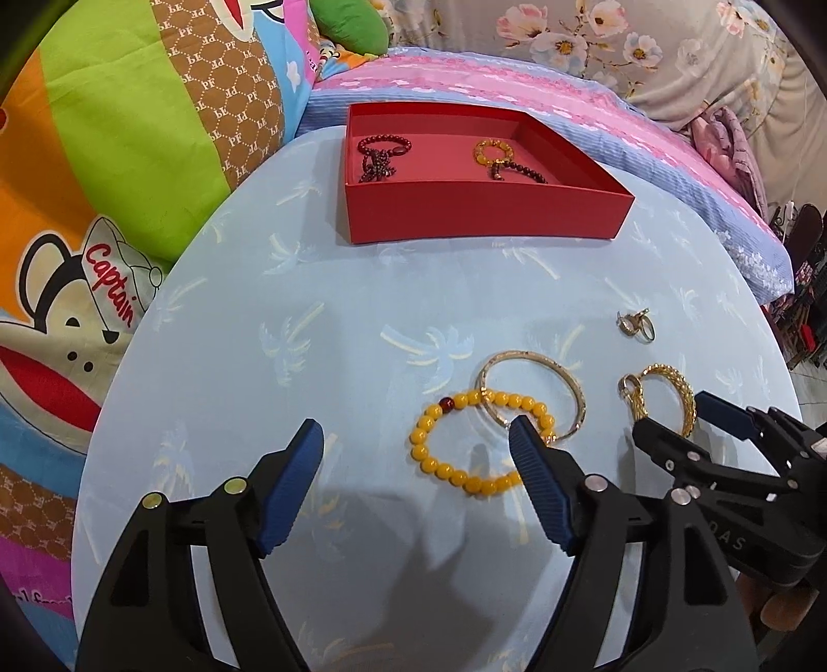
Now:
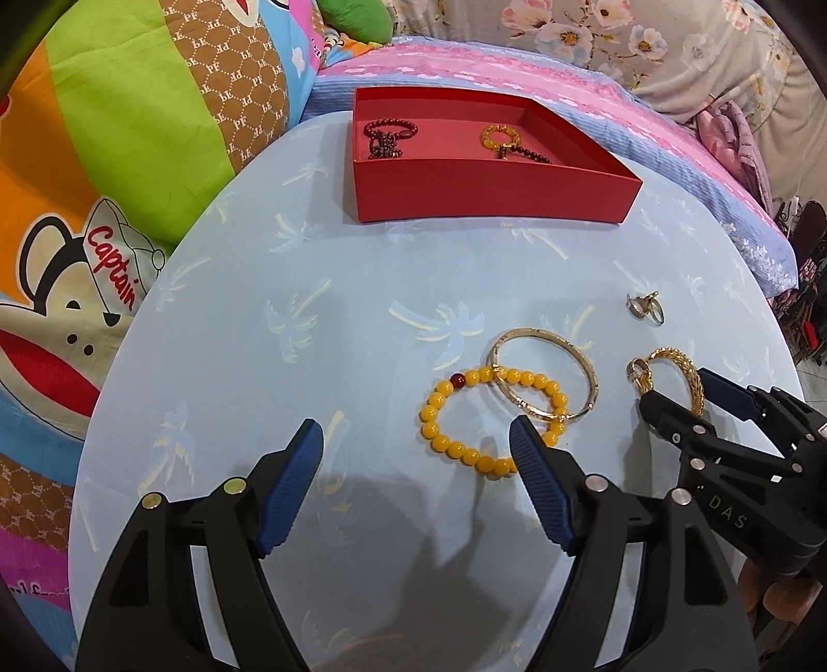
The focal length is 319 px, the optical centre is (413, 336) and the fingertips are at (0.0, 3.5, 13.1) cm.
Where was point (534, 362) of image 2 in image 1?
[522, 384]
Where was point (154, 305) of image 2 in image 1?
[151, 325]
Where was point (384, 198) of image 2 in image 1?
[376, 220]
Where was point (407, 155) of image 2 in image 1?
[400, 176]
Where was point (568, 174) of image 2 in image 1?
[561, 193]
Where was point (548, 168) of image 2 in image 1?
[540, 188]
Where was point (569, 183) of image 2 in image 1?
[561, 202]
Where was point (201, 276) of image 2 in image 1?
[198, 297]
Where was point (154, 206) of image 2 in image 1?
[150, 224]
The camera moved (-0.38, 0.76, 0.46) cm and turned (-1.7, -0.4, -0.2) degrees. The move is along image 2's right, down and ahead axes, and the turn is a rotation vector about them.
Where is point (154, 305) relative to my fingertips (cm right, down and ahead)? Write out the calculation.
Same point in image 1: (151, 325)
Lens distortion: too large to triangulate
Depth ≈ 16.6 cm
Right of the camera ≈ -18.0 cm
Down from the camera ≈ -2.1 cm
From the fingertips = (right, down, depth) - fingertips = (-18.0, -2.1, 16.6) - (0.0, 3.5, 13.1) = (-18.0, -5.6, 3.5) cm
If I closed now, would that point be between the fingertips? no
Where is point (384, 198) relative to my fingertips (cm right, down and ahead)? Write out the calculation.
Same point in image 1: (376, 220)
Lens distortion: too large to triangulate
Depth ≈ 19.8 cm
Right of the camera ≈ -1.9 cm
Down from the camera ≈ -9.1 cm
From the fingertips = (right, down, depth) - fingertips = (-1.9, -9.1, 19.8) - (0.0, 3.5, 13.1) = (-1.9, -12.6, 6.7) cm
If I closed now, would that point be between the fingertips? no
